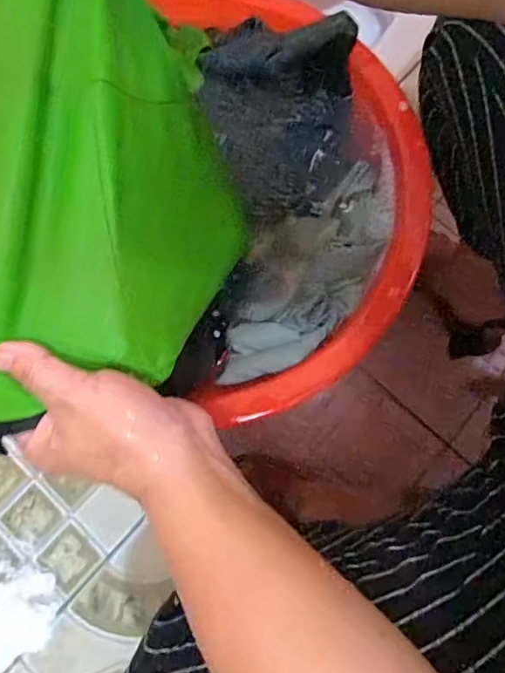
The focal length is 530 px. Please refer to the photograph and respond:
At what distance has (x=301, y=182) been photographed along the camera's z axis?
477 mm

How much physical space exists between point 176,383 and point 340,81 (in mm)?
312

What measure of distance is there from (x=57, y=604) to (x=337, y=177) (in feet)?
1.469

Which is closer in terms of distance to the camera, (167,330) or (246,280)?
(167,330)

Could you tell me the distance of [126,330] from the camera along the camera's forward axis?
0.983 feet

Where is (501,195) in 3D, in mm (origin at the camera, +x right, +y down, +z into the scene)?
(195, -111, 405)

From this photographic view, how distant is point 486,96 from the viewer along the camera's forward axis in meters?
0.383

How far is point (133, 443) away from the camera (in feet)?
0.825

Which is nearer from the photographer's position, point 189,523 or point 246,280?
point 189,523

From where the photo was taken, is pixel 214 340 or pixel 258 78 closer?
pixel 214 340

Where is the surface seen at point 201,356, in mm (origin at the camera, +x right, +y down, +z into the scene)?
(-41, 15, 436)

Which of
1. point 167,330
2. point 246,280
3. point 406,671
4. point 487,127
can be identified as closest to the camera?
point 406,671

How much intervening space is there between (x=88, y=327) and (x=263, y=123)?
0.293 metres

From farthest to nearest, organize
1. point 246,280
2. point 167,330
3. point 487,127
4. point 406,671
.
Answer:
point 246,280, point 487,127, point 167,330, point 406,671

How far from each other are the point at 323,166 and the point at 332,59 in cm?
10.1

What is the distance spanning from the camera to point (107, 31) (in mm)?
295

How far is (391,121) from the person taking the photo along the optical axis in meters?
0.475

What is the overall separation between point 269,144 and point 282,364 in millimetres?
208

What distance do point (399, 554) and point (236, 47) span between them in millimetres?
445

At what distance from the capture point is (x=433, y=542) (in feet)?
1.068

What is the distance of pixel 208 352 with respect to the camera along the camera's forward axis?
1.437 feet

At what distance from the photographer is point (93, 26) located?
288 millimetres

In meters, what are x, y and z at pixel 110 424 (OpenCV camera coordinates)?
(-0.066, 0.040, 0.253)
